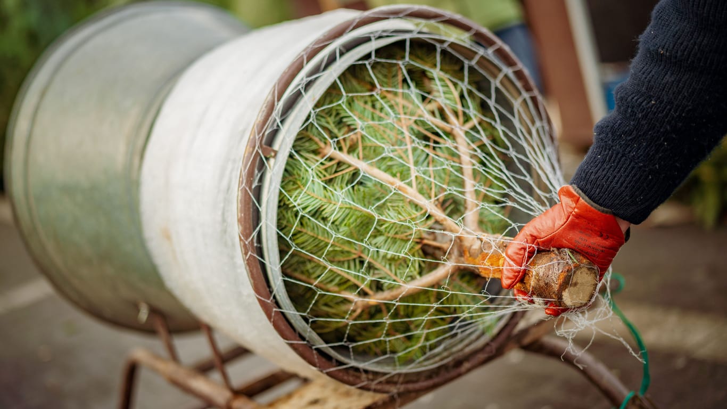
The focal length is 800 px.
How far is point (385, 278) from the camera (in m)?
0.94
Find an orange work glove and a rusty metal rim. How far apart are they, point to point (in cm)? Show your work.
Orange work glove: at (566, 236), depth ≈ 81.7 cm
Rusty metal rim: at (252, 201), depth ≈ 87.1 cm
Offset across the image ≈ 33.1 cm
Depth offset = 87.1 - 81.7 = 5.4 cm
Total distance = sqrt(offset across the image^2 + depth offset^2) = sqrt(33.1^2 + 5.4^2) = 33.5 cm
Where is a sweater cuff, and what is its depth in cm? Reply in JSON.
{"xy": [621, 183], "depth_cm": 79.7}
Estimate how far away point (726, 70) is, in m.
0.75
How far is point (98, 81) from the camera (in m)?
1.28
